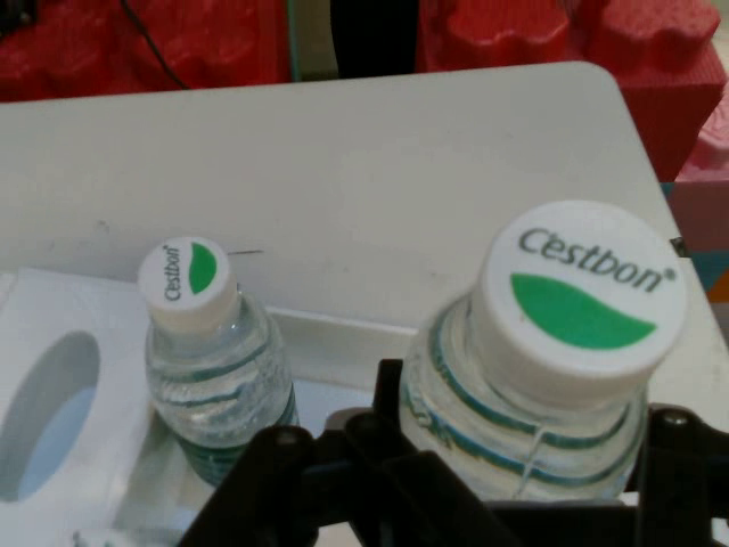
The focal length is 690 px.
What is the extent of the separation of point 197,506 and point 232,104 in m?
0.32

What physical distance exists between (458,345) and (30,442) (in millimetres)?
308

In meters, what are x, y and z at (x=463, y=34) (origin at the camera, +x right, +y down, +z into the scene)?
(0.095, -0.232, 0.673)

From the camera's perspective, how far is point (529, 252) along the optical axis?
0.379 ft

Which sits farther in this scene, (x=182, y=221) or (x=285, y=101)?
(x=285, y=101)

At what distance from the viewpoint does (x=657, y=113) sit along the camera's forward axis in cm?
72.8

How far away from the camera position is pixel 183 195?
502 mm

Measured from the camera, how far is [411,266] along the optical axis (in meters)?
0.47

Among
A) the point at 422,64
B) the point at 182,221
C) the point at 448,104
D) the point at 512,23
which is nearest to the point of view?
the point at 182,221

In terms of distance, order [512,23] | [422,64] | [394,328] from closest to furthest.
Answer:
[394,328] → [512,23] → [422,64]

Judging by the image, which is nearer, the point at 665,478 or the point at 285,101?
the point at 665,478

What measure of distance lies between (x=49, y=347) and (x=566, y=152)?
376mm

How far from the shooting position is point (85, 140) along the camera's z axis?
533mm

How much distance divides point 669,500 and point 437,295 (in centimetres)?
34.9

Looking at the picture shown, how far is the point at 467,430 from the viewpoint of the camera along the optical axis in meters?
0.13

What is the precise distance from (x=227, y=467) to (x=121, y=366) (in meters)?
0.08

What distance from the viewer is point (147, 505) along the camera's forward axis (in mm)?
342

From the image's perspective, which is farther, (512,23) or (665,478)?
(512,23)

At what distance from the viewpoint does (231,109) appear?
0.55 meters

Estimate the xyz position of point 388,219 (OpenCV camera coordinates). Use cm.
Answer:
(1.7, -3.8, 48.8)

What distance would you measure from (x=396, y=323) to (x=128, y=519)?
196 millimetres

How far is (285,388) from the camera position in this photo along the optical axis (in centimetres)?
30.1

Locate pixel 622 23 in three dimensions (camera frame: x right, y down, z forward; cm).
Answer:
(24.9, -24.1, 67.2)
